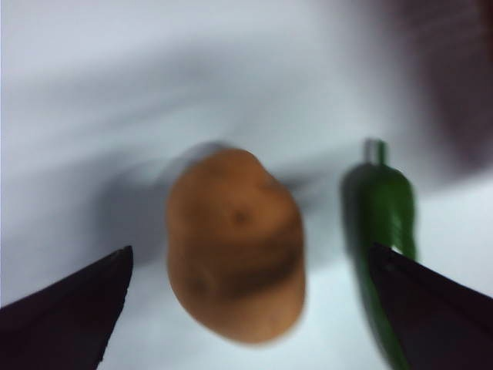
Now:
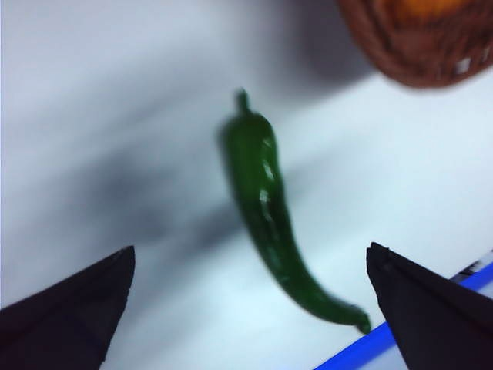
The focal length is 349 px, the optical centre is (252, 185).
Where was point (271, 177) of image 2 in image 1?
[402, 238]
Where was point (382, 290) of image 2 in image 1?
on the gripper
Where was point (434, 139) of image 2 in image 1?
out of view
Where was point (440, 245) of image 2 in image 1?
out of view
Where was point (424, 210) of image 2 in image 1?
out of view
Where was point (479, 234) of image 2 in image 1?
out of view
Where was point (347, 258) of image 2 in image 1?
hidden
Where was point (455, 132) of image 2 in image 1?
out of view
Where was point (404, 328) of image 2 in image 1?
on the gripper
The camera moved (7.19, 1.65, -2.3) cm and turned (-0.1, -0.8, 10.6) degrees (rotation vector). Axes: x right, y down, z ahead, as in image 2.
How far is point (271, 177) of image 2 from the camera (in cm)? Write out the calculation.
Match in image 1: (402, 238)
Lens distortion: small
With the camera's turn undone = (402, 238) rotated by (0.1, 0.8, -10.6) degrees = (415, 209)
Shift in x = 415 - 271 = 144 px
Pixels from centre = 415 - 252 = 163 px
Depth = (focal length * move right - pixels from centre * move ahead) / shift = (349 * 7.19 - 163 * (-2.3)) / 144 = (2509.31 - (-374.9)) / 144 = 2884.21 / 144 = 20.0 cm
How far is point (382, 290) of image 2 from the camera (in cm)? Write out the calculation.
Match in image 1: it moves with the camera, so can't triangulate
Depth ~ 12.1 cm
